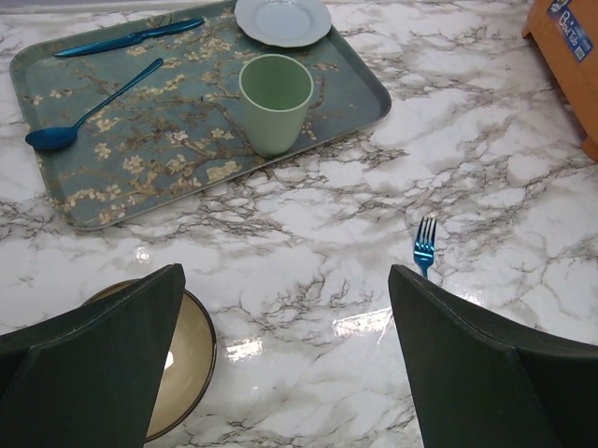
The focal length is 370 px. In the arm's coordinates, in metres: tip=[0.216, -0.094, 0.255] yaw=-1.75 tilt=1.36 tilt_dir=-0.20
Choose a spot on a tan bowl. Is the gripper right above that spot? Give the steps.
Tan bowl: at (192, 354)
Where the gripper would land: (271, 359)
Error right in the image ≈ -0.077 m
Error up in the image ≈ 0.002 m
Image right, in the arm's axes = (cos(yaw), sin(yaw)) = (cos(-1.75), sin(-1.75)) = (-0.178, -0.984)
Image up, in the arm's axes = (-sin(yaw), cos(yaw)) = (0.984, -0.178)
Move = error right × image right + error up × image up = -0.077 × (-0.178, -0.984) + 0.002 × (0.984, -0.178) = (0.016, 0.075) m
Target = tip + move = (0.216, -0.094) + (0.016, 0.075) = (0.232, -0.019) m
Length of the move = √(0.016² + 0.075²) = 0.077 m
Lined up (within 0.02 m)? 0.077 ≥ 0.02, so no
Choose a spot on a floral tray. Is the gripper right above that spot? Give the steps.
Floral tray: at (169, 140)
Where the gripper would land: (271, 359)
Error right in the image ≈ -0.137 m
Error up in the image ≈ 0.260 m
Image right, in the arm's axes = (cos(yaw), sin(yaw)) = (cos(-1.75), sin(-1.75)) = (-0.178, -0.984)
Image up, in the arm's axes = (-sin(yaw), cos(yaw)) = (0.984, -0.178)
Move = error right × image right + error up × image up = -0.137 × (-0.178, -0.984) + 0.260 × (0.984, -0.178) = (0.280, 0.089) m
Target = tip + move = (0.216, -0.094) + (0.280, 0.089) = (0.496, -0.005) m
Length of the move = √(0.280² + 0.089²) = 0.294 m
Lined up (within 0.02 m)? 0.294 ≥ 0.02, so no
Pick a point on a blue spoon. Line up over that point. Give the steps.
Blue spoon: at (49, 139)
Where the gripper would land: (271, 359)
Error right in the image ≈ -0.267 m
Error up in the image ≈ 0.234 m
Image right, in the arm's axes = (cos(yaw), sin(yaw)) = (cos(-1.75), sin(-1.75)) = (-0.178, -0.984)
Image up, in the arm's axes = (-sin(yaw), cos(yaw)) = (0.984, -0.178)
Move = error right × image right + error up × image up = -0.267 × (-0.178, -0.984) + 0.234 × (0.984, -0.178) = (0.278, 0.221) m
Target = tip + move = (0.216, -0.094) + (0.278, 0.221) = (0.494, 0.127) m
Length of the move = √(0.278² + 0.221²) = 0.355 m
Lined up before the move (within 0.02 m)? 0.355 ≥ 0.02, so no
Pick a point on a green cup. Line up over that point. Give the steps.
Green cup: at (275, 83)
Where the gripper would land: (271, 359)
Error right in the image ≈ -0.008 m
Error up in the image ≈ 0.285 m
Image right, in the arm's axes = (cos(yaw), sin(yaw)) = (cos(-1.75), sin(-1.75)) = (-0.178, -0.984)
Image up, in the arm's axes = (-sin(yaw), cos(yaw)) = (0.984, -0.178)
Move = error right × image right + error up × image up = -0.008 × (-0.178, -0.984) + 0.285 × (0.984, -0.178) = (0.282, -0.043) m
Target = tip + move = (0.216, -0.094) + (0.282, -0.043) = (0.498, -0.137) m
Length of the move = √(0.282² + (-0.043)²) = 0.285 m
Lined up before the move (within 0.02 m)? 0.285 ≥ 0.02, so no
